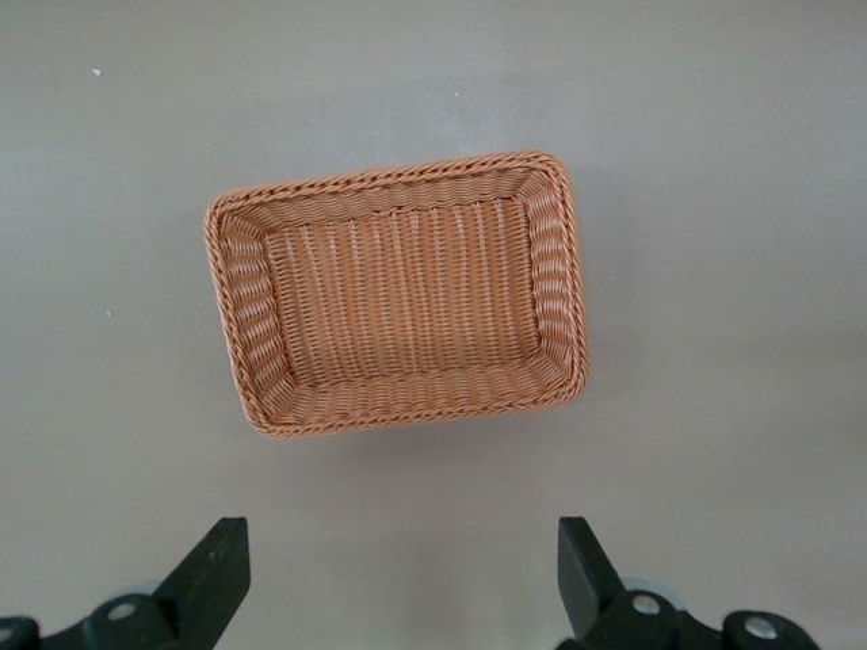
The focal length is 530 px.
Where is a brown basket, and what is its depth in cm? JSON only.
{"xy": [404, 294], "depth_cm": 55.3}
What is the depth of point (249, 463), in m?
0.593
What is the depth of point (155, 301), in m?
0.560
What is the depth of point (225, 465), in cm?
59.3
